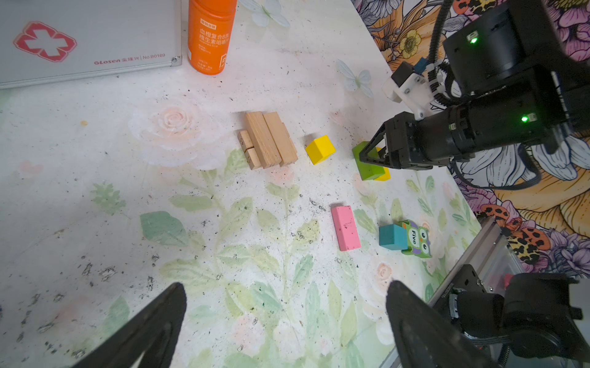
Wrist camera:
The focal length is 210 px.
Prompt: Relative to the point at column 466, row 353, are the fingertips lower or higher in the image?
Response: In the image, the fingertips appear higher than the point at column 466, row 353.

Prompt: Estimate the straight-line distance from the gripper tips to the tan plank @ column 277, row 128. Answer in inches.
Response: approx 9.2 inches

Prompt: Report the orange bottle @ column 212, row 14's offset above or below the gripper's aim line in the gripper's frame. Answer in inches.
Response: Move the gripper 5.4 inches up.

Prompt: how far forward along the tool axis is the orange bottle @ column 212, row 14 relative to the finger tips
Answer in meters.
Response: Estimated 0.230 meters.

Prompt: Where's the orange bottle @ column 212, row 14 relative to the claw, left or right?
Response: My answer: left.

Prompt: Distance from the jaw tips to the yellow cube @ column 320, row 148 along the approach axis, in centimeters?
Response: I'd say 24.3 centimeters.

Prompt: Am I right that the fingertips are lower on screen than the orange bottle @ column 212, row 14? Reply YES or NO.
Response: YES.

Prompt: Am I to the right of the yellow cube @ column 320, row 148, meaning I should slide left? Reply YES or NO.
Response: NO

